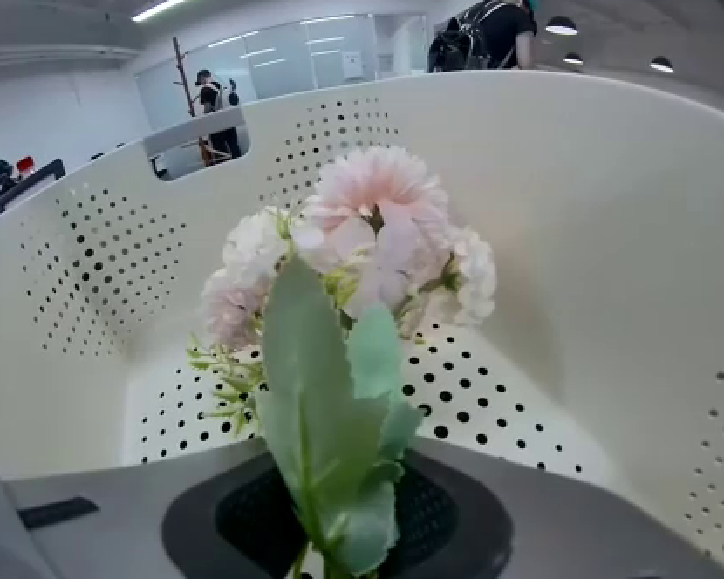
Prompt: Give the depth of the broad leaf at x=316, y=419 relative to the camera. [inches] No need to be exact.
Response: 3 in

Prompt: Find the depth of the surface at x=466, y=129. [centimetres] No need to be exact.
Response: 11 cm

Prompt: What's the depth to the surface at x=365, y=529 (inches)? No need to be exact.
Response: 3 in

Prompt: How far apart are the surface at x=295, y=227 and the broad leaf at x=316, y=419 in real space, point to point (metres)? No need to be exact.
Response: 0.07 m

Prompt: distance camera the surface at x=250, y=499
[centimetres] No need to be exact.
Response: 6 cm

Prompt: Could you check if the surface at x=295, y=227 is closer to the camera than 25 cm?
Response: Yep

